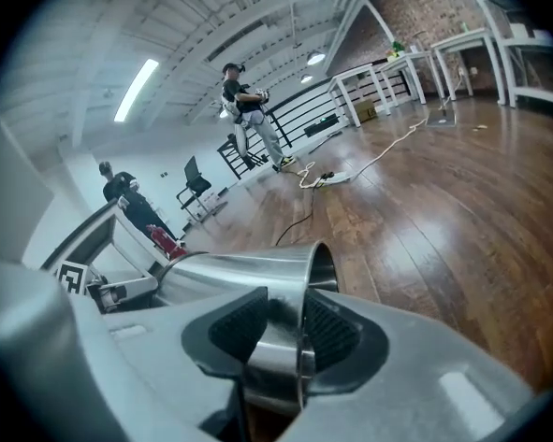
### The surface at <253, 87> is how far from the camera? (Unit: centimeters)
By my estimate, the surface at <253, 87> is 430 cm from the camera.

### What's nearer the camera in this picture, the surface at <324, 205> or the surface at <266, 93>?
Checking the surface at <324, 205> against the surface at <266, 93>, the one with less depth is the surface at <324, 205>.

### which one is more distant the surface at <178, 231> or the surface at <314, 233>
Between the surface at <178, 231> and the surface at <314, 233>, the more distant from the lens is the surface at <178, 231>.

